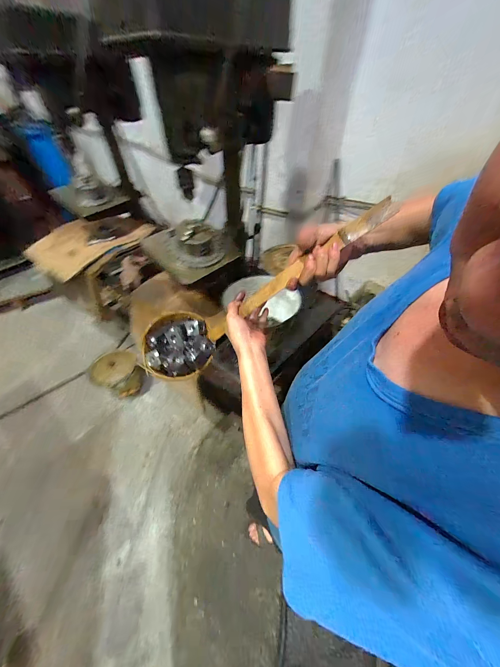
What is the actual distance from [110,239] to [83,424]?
106.6 centimetres

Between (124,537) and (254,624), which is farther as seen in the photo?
(124,537)

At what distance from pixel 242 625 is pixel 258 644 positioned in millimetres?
74

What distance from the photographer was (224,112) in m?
0.669

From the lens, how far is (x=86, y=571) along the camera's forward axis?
1050 mm

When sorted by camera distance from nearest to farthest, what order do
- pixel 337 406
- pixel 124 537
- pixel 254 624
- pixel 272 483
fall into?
pixel 337 406 < pixel 272 483 < pixel 254 624 < pixel 124 537

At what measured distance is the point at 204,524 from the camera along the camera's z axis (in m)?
1.114

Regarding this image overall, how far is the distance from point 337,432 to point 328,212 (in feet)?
4.780

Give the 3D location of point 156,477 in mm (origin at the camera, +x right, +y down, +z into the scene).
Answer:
(-478, 741, 1256)

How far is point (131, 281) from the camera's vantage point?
113.7cm

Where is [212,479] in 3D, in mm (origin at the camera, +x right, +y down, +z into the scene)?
(-188, 731, 1226)

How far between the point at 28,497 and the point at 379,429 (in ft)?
5.502

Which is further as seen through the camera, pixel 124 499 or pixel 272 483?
pixel 124 499

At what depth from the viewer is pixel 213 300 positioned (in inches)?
42.34

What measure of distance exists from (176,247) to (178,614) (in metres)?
1.377

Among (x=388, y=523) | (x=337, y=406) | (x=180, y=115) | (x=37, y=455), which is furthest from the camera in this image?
(x=37, y=455)

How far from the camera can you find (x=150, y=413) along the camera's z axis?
1.486m

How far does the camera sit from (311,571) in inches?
8.62

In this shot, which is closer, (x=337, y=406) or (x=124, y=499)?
(x=337, y=406)

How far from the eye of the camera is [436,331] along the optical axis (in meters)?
0.188

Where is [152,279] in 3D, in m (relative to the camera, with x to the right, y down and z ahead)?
(-0.454, -0.251, 1.138)

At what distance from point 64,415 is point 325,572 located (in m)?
1.676

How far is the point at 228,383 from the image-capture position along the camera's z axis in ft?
2.849
